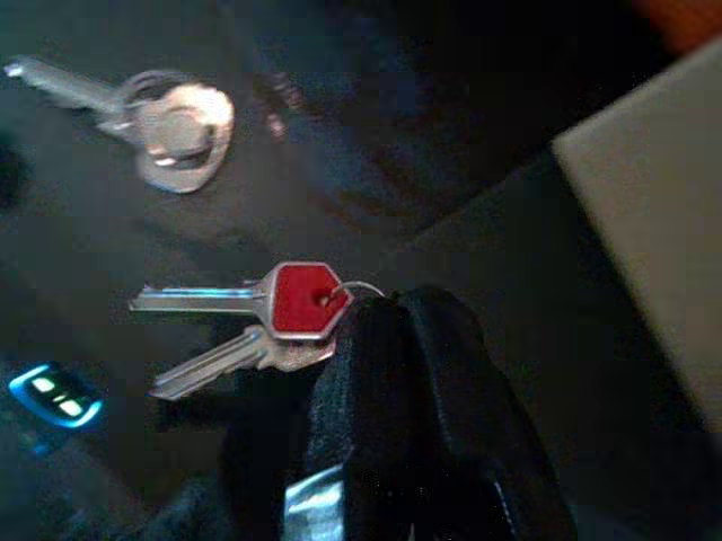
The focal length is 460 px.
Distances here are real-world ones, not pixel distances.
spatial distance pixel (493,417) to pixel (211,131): 10.9 cm
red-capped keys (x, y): (266,320)
